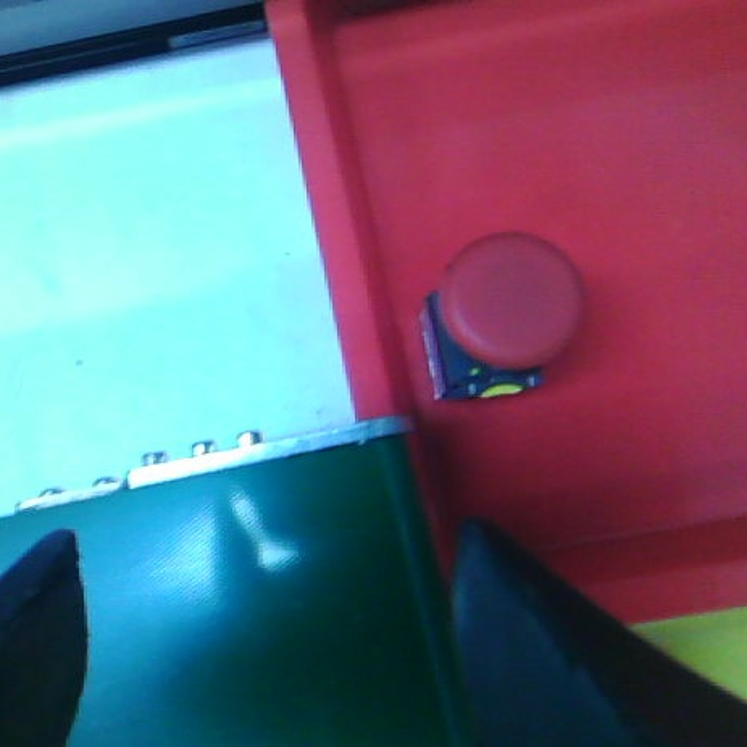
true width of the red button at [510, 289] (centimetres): 3.7
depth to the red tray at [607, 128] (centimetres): 30.0
